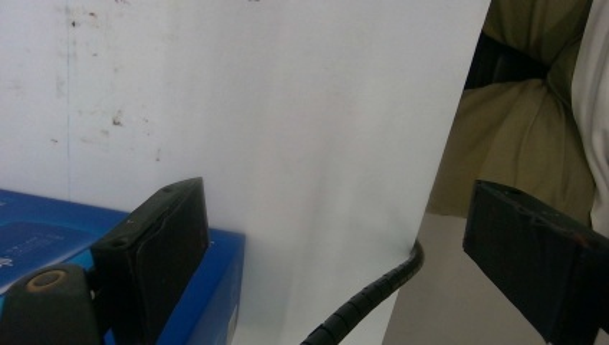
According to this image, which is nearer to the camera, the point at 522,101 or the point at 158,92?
the point at 158,92

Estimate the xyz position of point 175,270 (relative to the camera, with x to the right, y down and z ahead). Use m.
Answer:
(-0.033, 0.025, 0.079)

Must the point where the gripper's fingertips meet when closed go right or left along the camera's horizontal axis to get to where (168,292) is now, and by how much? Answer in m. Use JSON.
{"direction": "left", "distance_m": 0.043}

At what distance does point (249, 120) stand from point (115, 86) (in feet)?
0.355

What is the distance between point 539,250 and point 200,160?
23.1 cm

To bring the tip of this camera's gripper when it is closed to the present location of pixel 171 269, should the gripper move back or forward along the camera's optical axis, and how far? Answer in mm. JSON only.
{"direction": "back", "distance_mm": 37}

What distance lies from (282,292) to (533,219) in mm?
240

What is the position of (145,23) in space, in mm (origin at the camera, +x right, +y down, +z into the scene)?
(-118, -111, 230)

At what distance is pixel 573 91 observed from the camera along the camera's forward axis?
305mm

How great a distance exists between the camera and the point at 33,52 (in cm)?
24.0

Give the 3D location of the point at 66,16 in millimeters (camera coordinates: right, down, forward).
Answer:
(-178, -117, 232)

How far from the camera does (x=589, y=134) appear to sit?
292 millimetres

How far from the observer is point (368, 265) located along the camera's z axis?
26.7 centimetres

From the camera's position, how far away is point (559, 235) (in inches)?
2.52

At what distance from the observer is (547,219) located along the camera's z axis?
6.9 cm

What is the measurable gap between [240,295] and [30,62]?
25.3 centimetres

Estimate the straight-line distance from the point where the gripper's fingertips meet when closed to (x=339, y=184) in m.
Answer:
0.139

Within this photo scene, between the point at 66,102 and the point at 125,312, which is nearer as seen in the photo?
the point at 125,312

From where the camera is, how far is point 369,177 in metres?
0.249

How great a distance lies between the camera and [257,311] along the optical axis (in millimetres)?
284

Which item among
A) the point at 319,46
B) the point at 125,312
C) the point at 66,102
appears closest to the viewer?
the point at 125,312

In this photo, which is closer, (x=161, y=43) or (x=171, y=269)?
(x=171, y=269)

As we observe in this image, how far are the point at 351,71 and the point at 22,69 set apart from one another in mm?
257

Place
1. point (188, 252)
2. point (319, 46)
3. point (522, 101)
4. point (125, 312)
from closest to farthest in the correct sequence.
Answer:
point (125, 312)
point (188, 252)
point (319, 46)
point (522, 101)

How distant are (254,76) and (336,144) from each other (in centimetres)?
8.1

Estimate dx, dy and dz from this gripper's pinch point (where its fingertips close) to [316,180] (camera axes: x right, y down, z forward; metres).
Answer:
(0.000, -0.001, 0.138)

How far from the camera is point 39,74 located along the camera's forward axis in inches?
9.59
